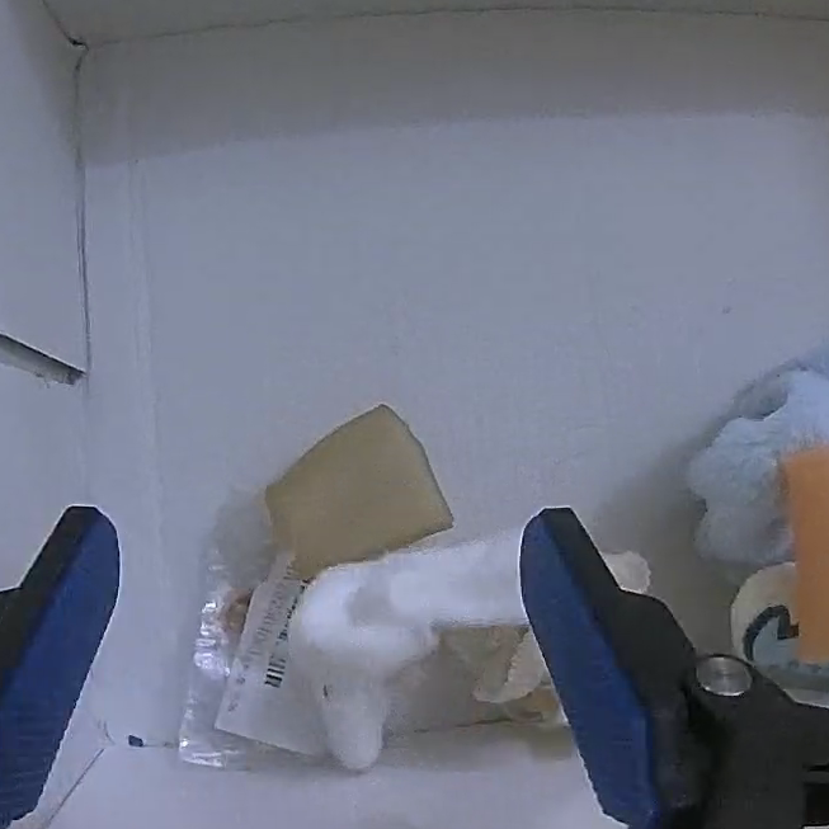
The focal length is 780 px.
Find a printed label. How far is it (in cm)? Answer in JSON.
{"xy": [259, 637], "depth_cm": 19.1}
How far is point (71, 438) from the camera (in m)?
0.20
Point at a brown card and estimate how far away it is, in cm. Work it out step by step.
Pixel: (361, 491)
Endpoints: (271, 527), (428, 461)
Apparent span = sqrt((428 - 271)**2 + (527 - 461)**2) = 170 px
Physical span ~ 4.2 cm
Depth = focal length * physical span / apparent span = 780 * 4.2 / 170 = 19.3 cm
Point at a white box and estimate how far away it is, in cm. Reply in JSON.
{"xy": [456, 161], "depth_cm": 22.5}
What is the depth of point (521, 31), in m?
0.23
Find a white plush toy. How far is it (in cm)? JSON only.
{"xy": [392, 612], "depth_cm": 16.1}
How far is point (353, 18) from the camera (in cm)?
23.5
